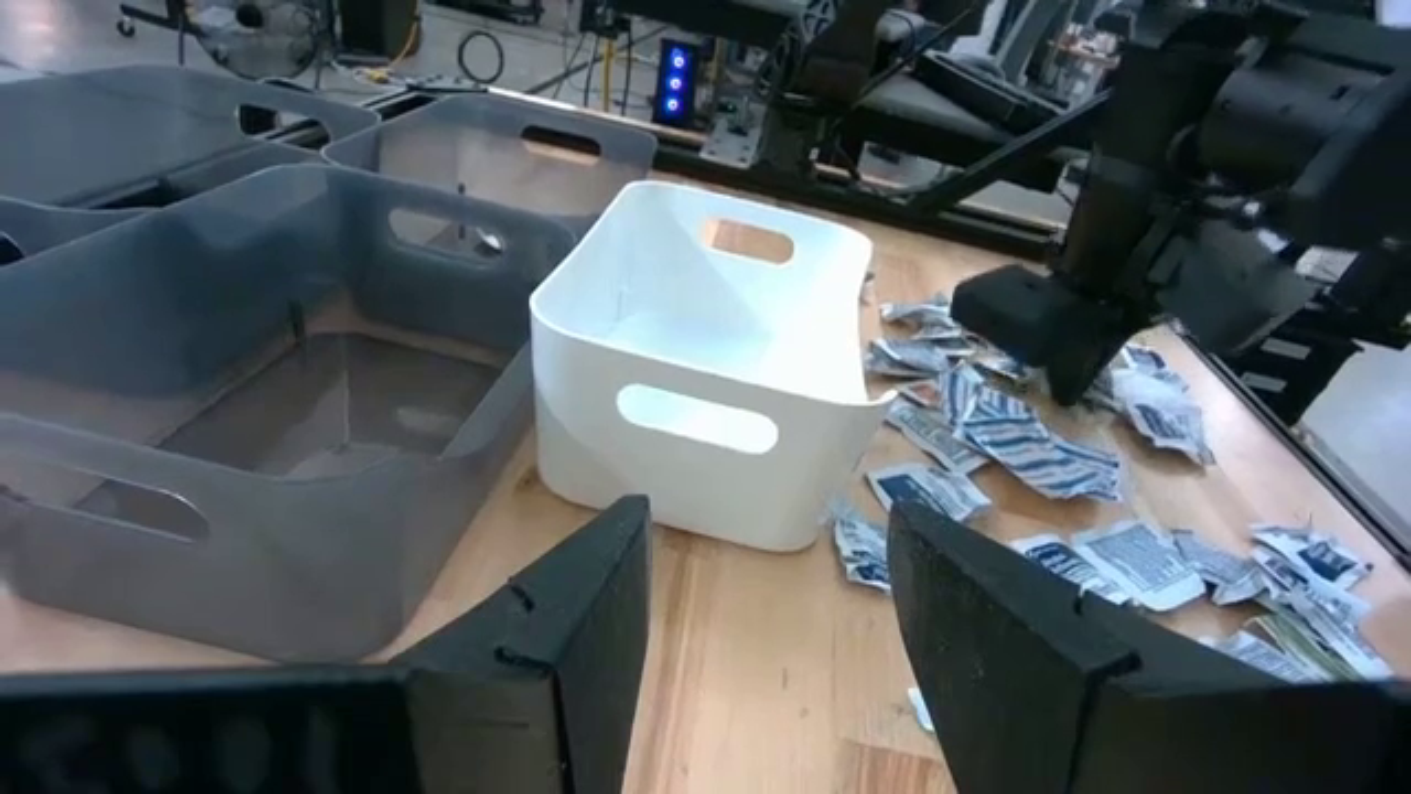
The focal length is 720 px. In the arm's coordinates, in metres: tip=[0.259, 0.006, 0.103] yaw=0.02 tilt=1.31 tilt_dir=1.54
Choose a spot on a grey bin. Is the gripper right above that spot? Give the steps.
Grey bin: pixel (267, 393)
Spot straight below the gripper: below the image
Error right in the image: about -0.201 m
Error up in the image: about 0.204 m
Image right, in the arm's axes = (cos(yaw), sin(yaw)) = (cos(0.02), sin(0.02)) = (1.000, 0.020)
Image up, in the arm's axes = (-sin(yaw), cos(yaw)) = (-0.020, 1.000)
Move = error right * image right + error up * image up = -0.201 * (1.000, 0.020) + 0.204 * (-0.020, 1.000) = (-0.205, 0.200) m
Target = tip + move = (0.259, 0.006) + (-0.205, 0.200) = (0.054, 0.206) m
Length of the move = sqrt((-0.205)^2 + 0.200^2) = 0.286 m
Lined up (within 0.02 m)? 0.286 >= 0.02, so no
